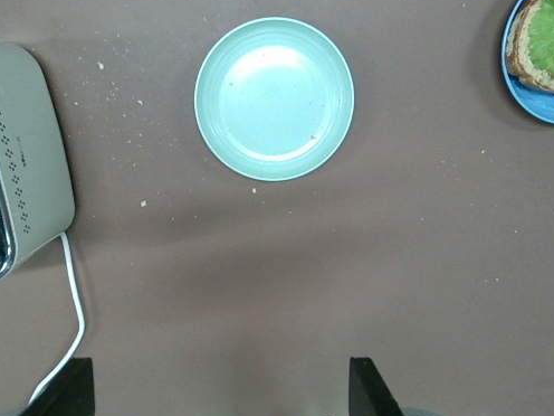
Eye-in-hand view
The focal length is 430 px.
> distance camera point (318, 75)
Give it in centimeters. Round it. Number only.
54
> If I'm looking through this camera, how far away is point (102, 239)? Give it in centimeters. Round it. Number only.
59
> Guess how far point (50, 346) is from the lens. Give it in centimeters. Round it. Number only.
62
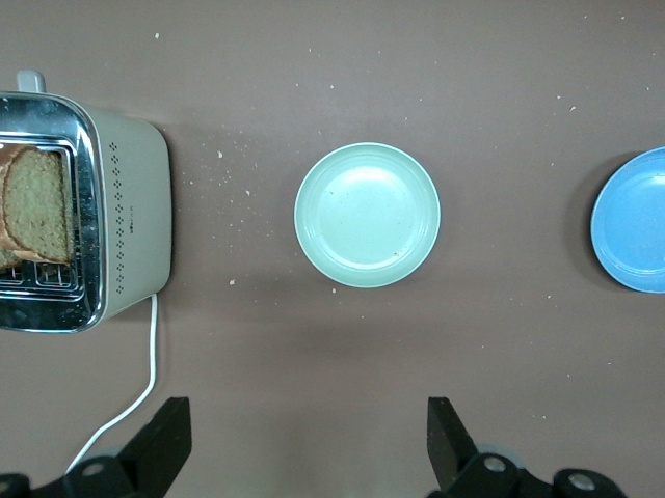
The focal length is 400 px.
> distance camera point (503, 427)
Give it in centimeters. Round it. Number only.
62
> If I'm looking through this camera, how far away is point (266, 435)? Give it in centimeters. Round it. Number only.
64
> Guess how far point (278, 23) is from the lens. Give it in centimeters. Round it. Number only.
53
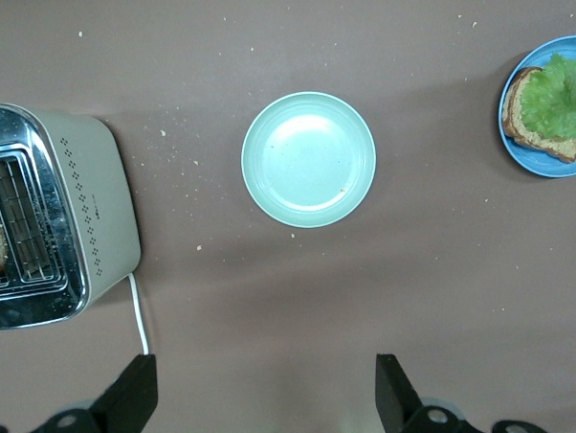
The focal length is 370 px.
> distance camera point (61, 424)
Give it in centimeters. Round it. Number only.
10
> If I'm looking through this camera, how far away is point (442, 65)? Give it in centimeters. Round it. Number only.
55
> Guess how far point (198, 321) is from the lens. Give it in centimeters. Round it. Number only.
62
